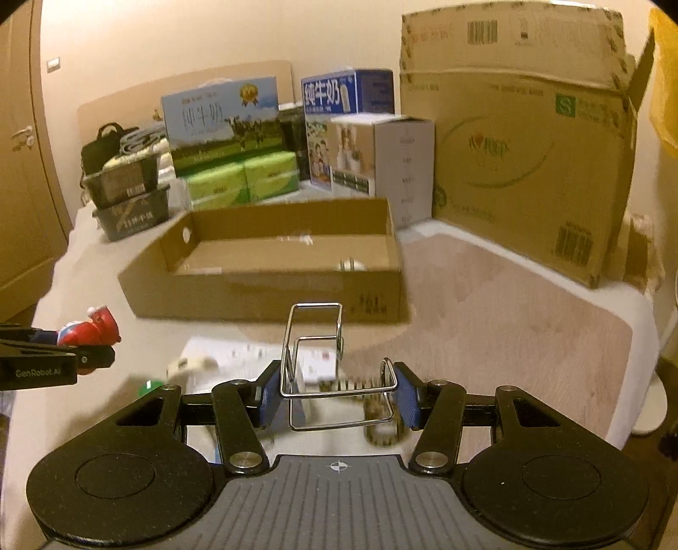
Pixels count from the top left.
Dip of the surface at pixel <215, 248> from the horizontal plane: 3°
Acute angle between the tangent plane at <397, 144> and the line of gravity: 1°
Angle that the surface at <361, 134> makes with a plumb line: 1°
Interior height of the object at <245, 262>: 6.3 centimetres
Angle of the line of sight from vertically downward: 58°
